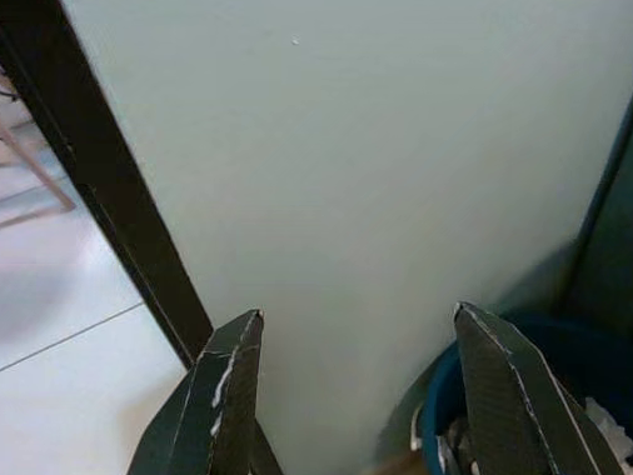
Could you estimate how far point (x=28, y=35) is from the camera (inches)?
around 8.0 inches
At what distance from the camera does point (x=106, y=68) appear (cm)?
around 21.9 centimeters
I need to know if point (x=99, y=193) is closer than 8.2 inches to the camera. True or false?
false
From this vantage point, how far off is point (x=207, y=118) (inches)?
around 10.2 inches
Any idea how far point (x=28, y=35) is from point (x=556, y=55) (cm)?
around 34.1 centimeters
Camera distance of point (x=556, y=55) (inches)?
around 14.8 inches
